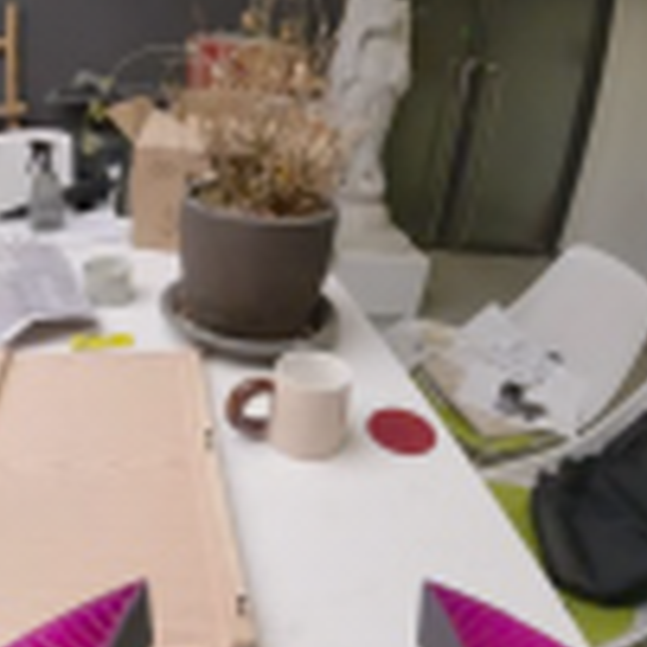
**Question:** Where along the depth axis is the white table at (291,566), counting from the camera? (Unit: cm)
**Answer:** ~48.4 cm

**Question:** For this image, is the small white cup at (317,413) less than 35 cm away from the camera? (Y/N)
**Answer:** N

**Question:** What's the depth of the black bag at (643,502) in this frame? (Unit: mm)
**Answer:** ~843 mm

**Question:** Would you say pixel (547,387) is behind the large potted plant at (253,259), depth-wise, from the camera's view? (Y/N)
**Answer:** Y

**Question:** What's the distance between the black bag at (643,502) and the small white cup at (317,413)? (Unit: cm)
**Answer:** ~66.8 cm

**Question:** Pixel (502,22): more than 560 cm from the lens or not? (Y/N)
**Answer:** N

